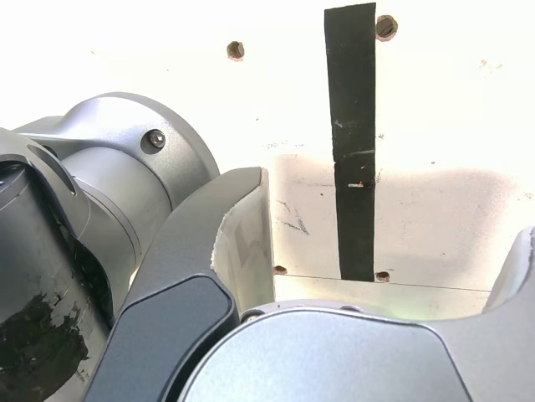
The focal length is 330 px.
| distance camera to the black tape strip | 13.3 cm |
